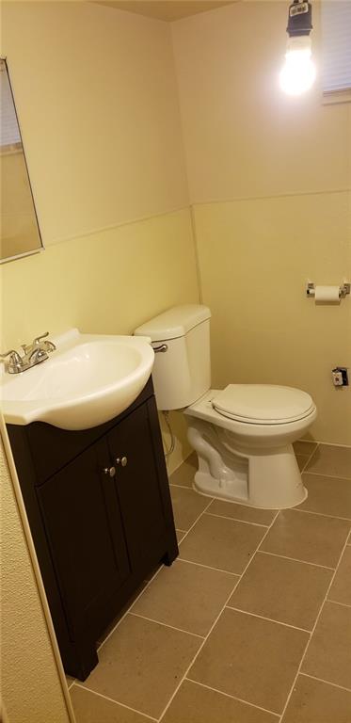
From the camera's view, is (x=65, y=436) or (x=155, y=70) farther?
(x=155, y=70)

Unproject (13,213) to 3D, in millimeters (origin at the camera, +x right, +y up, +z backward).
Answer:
(-511, 468, -1826)

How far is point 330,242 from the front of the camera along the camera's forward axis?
2.59m

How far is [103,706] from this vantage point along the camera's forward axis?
1.67 metres

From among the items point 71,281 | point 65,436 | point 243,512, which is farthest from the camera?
point 243,512

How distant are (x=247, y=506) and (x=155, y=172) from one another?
153 cm

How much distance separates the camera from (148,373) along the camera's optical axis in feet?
5.54

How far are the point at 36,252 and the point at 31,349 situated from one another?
0.33 meters

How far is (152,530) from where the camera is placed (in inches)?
80.8

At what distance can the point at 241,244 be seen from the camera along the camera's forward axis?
2803mm

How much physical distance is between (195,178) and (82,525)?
1.81m

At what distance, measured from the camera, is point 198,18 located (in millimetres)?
2545

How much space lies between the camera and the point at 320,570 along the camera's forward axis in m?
2.08

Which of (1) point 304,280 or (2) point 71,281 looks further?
(1) point 304,280

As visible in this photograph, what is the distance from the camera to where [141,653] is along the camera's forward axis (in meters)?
1.84

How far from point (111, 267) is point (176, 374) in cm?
51

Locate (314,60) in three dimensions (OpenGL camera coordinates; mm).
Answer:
(568, 1226, -2357)

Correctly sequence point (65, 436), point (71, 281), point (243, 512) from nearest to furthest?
point (65, 436) < point (71, 281) < point (243, 512)

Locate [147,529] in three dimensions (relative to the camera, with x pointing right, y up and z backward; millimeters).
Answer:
(-98, -586, -2018)

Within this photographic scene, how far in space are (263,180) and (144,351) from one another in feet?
4.09

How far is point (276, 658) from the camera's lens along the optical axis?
1.75 metres

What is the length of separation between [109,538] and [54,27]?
5.54 ft

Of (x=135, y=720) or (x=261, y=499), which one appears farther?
(x=261, y=499)
